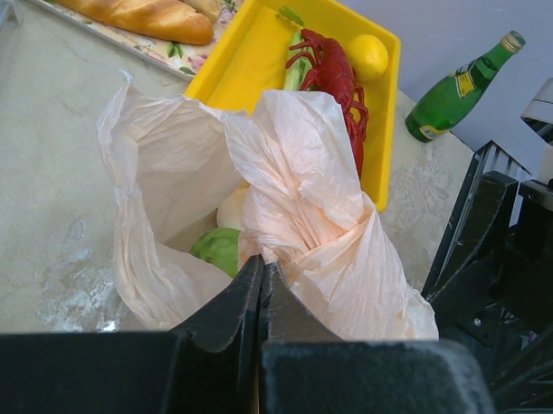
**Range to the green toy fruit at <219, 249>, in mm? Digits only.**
273

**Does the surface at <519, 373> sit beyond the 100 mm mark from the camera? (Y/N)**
Y

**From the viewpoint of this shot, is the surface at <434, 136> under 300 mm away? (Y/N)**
N

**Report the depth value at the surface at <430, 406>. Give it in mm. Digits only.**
30

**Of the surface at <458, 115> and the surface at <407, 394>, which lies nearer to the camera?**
surface at <407, 394>

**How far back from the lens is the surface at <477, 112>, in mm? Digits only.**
632

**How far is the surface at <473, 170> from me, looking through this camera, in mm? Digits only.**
600

